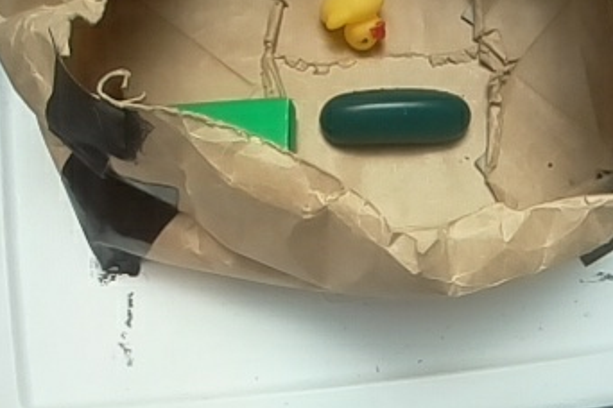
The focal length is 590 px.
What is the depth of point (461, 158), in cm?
29.6
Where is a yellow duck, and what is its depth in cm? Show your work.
Location: (353, 8)
Edge pixels: (321, 20), (378, 16)
Size in the image = √((378 - 321)² + (20 - 16)²) = 57 px
Real size ≈ 2.9 cm
Distance = focal length × real size / size in the image = 590 × 2.9 / 57 = 30.0 cm
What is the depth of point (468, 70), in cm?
30.0
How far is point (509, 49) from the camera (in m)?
0.299
